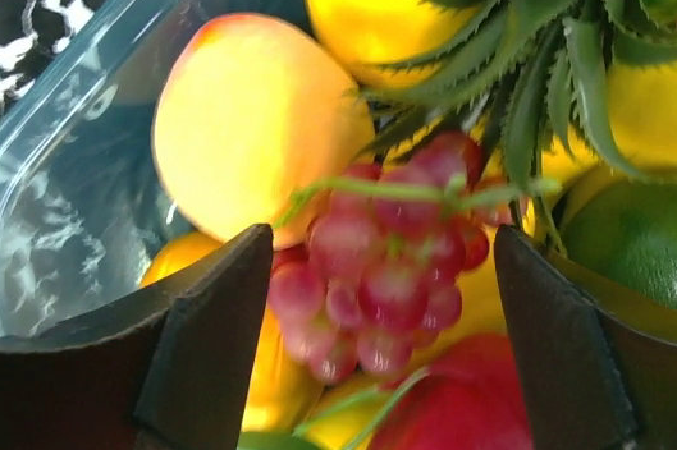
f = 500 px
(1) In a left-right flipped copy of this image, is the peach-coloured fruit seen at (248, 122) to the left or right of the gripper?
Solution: Right
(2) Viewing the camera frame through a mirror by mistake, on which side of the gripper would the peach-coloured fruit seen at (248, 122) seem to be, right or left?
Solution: Right
